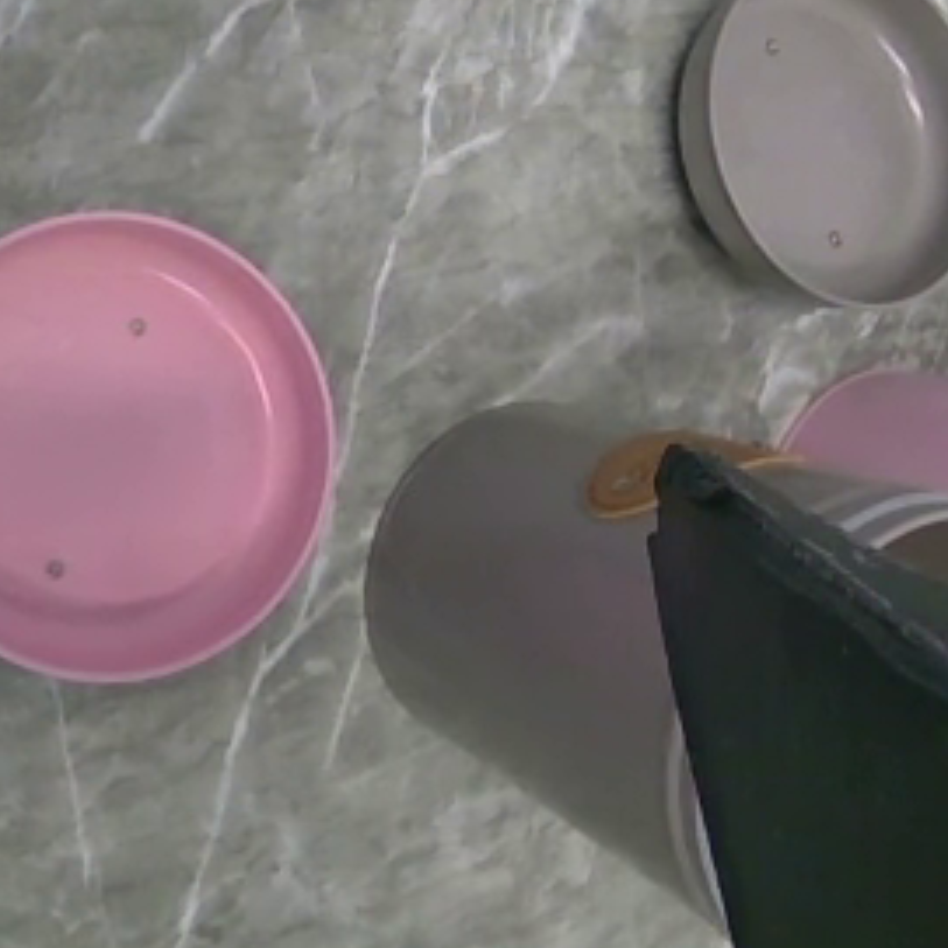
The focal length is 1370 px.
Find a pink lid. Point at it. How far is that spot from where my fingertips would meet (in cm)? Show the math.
Where the fingertips would meet: pixel (259, 473), depth ≈ 14.9 cm
Pink lid: pixel (103, 425), depth ≈ 34.7 cm
Forward = object depth - fingertip depth = 34.7 - 14.9 = 19.8 cm
Right of the fingertips ≈ -4.7 cm
Down from the fingertips ≈ 1.1 cm
Straight-line distance = √(forward² + right² + down²) = √(19.8² + (-4.7)² + 1.1²) = 20.4 cm
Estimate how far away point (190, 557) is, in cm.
35.1
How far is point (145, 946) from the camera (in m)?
0.374
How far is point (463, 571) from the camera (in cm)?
35.1
